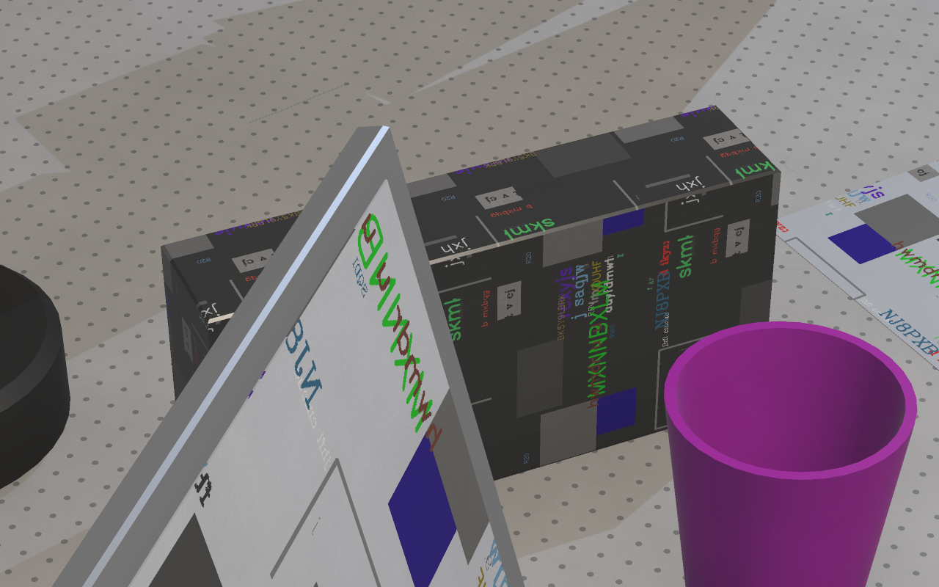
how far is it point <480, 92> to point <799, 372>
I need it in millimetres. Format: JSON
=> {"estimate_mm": 269}
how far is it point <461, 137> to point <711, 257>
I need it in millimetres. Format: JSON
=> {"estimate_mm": 187}
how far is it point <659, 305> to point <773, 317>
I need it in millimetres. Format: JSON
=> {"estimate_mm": 88}
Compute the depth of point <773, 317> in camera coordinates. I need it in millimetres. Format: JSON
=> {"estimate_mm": 831}
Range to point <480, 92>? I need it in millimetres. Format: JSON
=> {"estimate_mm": 941}
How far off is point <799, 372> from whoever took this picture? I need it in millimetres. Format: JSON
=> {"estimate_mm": 705}
